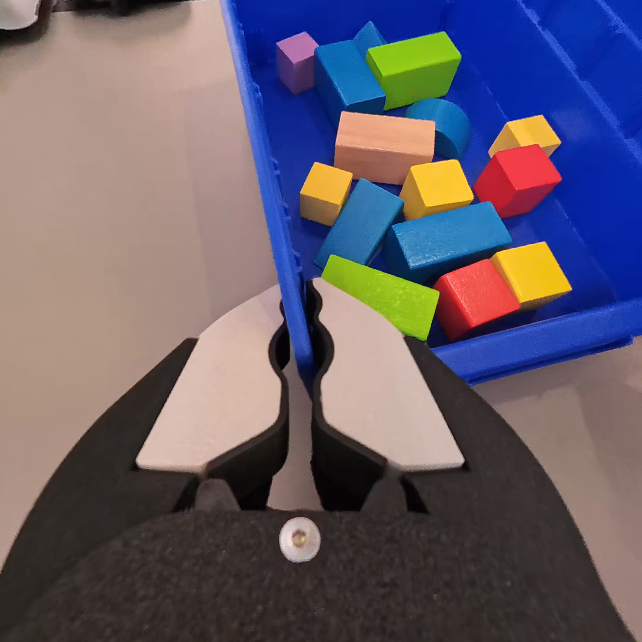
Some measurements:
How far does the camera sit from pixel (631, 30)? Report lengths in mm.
171 mm, roughly.
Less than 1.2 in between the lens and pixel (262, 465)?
No.
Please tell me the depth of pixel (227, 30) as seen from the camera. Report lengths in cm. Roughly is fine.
Close to 13 cm.
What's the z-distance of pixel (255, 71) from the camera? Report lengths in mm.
Depth: 254 mm.
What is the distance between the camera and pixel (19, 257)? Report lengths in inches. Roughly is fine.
About 8 in from the camera.
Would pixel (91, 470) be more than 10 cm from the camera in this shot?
No.
